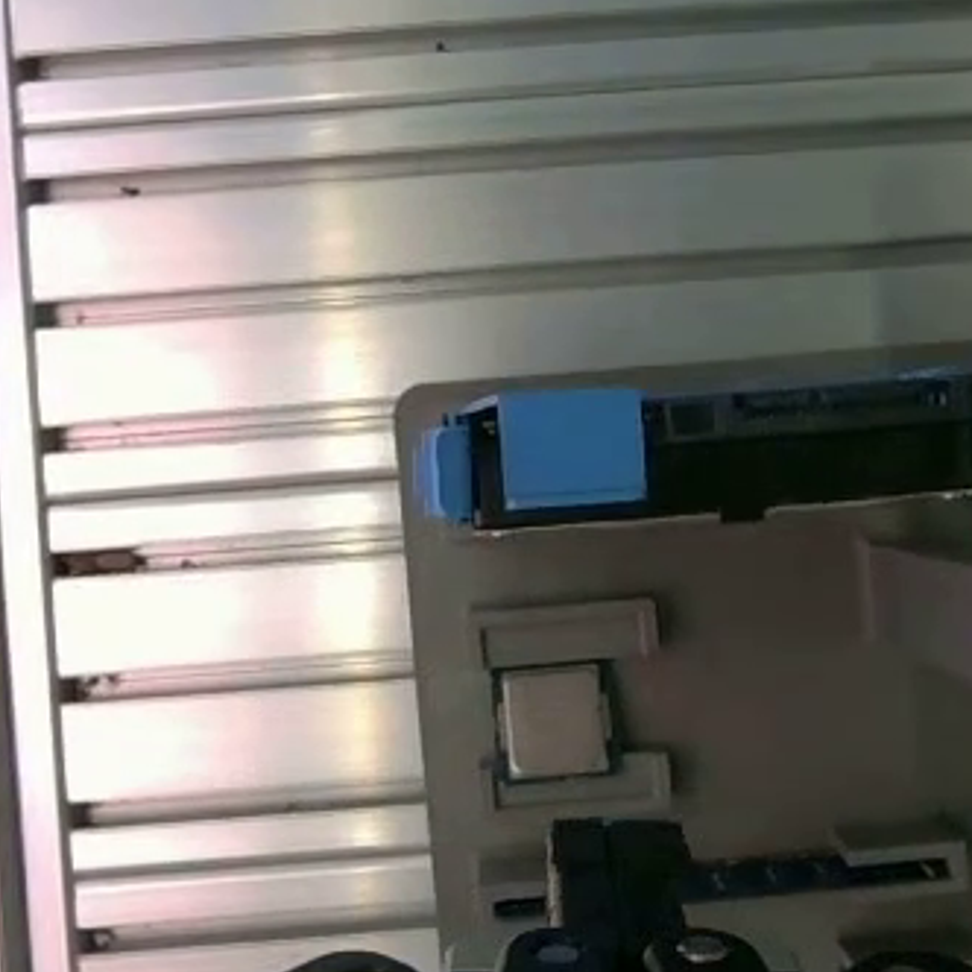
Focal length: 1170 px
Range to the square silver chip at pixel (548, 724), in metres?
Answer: About 0.353 metres.
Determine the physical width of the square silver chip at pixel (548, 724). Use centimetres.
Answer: About 3.5 centimetres.
